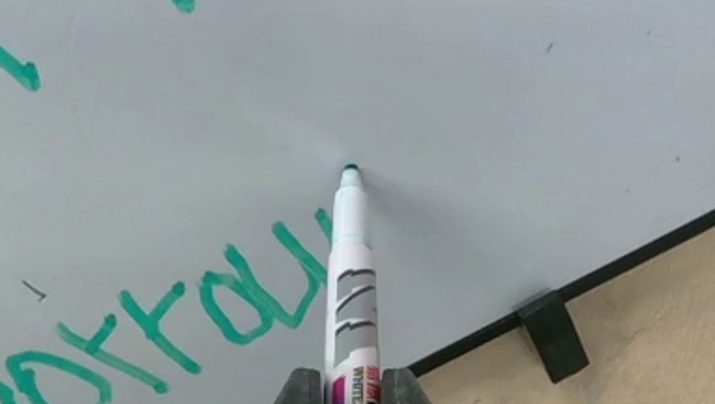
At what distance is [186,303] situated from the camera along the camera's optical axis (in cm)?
20.4

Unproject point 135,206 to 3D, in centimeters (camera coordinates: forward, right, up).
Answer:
(18.8, -5.1, -0.1)

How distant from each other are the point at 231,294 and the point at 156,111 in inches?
2.05

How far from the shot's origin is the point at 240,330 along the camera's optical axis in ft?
0.694

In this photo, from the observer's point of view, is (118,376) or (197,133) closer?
(197,133)

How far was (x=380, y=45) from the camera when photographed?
18.0cm

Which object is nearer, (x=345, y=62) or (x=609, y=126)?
(x=345, y=62)

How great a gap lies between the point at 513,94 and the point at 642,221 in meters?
0.057

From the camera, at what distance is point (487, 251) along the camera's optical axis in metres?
0.214

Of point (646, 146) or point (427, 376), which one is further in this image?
point (427, 376)

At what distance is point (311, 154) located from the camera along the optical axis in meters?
0.190

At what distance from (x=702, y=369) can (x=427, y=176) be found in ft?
0.392

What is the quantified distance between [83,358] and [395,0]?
11.8 cm

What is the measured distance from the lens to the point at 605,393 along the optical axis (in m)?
0.251

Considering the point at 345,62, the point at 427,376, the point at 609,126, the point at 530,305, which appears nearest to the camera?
the point at 345,62

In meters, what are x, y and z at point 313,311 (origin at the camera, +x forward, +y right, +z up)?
(0.213, -0.012, -0.029)

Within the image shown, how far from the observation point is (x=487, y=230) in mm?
210

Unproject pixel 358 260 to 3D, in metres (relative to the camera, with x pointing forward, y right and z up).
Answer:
(0.170, 0.000, -0.013)

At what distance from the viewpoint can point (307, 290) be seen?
0.209 m

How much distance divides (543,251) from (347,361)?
0.092 metres

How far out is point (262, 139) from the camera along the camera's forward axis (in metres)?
0.186

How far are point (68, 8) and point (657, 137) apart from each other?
14.0 centimetres

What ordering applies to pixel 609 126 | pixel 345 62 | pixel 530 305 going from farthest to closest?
pixel 530 305 → pixel 609 126 → pixel 345 62
